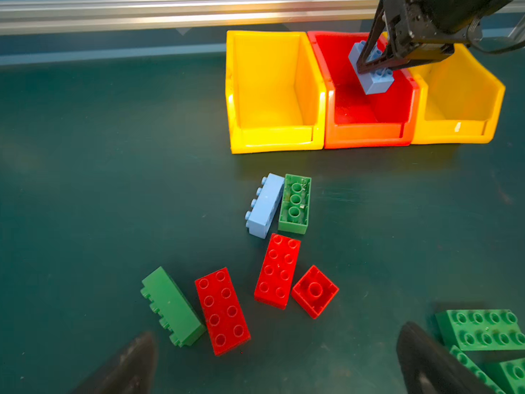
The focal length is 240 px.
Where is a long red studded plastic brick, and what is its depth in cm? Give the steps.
Pixel: (228, 330)
Edge pixels: (205, 317), (239, 305)
Span in the image = √((239 − 205)² + (317 − 305)²) = 36 px
Actual span ≈ 3.1 cm
Depth = focal length × actual span ÷ span in the image = 240 × 3.1 ÷ 36 = 20.7 cm
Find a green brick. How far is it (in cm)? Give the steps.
Pixel: (171, 305)
Edge pixels: (148, 275), (193, 342)
Span in the image = √((193 − 148)² + (342 − 275)²) = 81 px
Actual span ≈ 6.7 cm
Depth = focal length × actual span ÷ span in the image = 240 × 6.7 ÷ 81 = 19.9 cm
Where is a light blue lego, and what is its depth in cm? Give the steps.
Pixel: (264, 205)
Edge pixels: (252, 234), (276, 175)
Span in the image = √((276 − 252)² + (234 − 175)²) = 64 px
Actual span ≈ 6.7 cm
Depth = focal length × actual span ÷ span in the image = 240 × 6.7 ÷ 64 = 25.1 cm
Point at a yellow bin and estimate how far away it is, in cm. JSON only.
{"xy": [275, 93], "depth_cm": 39.8}
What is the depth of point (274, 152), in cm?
33.6
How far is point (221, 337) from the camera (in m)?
0.202
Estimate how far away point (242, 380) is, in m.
0.203
